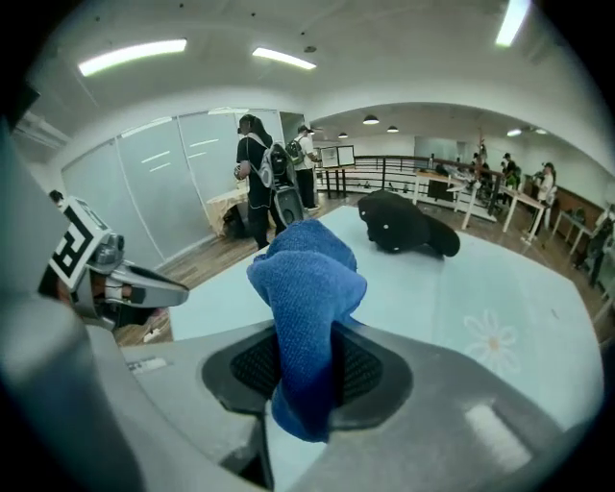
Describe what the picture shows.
A gripper holds a piece of blue fabric over a pale table with a black item on it, in a large room where several people are standing in the background.

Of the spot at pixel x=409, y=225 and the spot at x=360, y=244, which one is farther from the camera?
the spot at x=360, y=244

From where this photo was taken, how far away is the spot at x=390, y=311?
around 226 mm

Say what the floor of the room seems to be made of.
The floor seems to be made of wood or wood-look planks.

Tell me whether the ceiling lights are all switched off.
No, they are lit.

